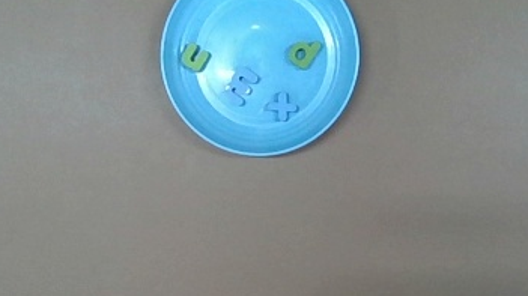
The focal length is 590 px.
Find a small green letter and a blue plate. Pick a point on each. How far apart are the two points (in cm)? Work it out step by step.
Small green letter: at (303, 53), depth: about 59.7 cm
Blue plate: at (259, 45), depth: about 60.0 cm
Difference across the image: about 4.5 cm
Depth difference = 60.0 - 59.7 = 0.3 cm
Straight-line distance = sqrt(difference across the image^2 + depth difference^2) = sqrt(4.5^2 + 0.3^2) = 4.5 cm
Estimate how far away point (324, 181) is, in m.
0.62
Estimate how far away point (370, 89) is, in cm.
60.6
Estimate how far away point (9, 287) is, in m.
0.64
